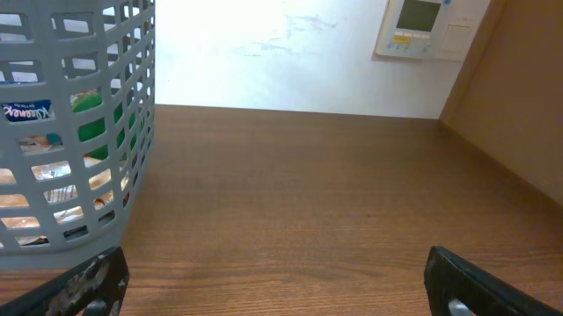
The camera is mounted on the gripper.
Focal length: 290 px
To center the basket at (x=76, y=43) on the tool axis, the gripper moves 12.0 centimetres to the left and 6.3 centimetres up.
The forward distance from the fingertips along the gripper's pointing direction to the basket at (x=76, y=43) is 10.6 centimetres.
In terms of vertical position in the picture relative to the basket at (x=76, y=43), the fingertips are further down.
